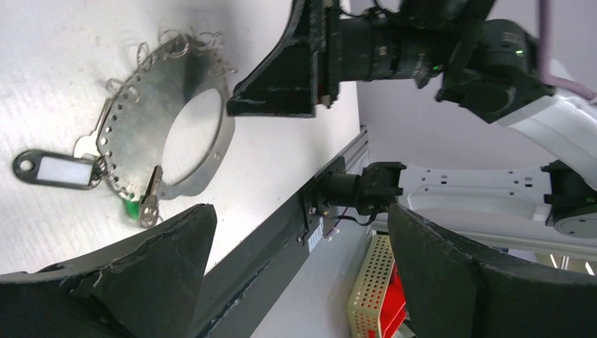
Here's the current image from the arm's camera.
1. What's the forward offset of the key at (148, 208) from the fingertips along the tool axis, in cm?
About 5.3 cm.
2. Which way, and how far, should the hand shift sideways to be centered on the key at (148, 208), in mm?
Maybe 124 mm to the left.
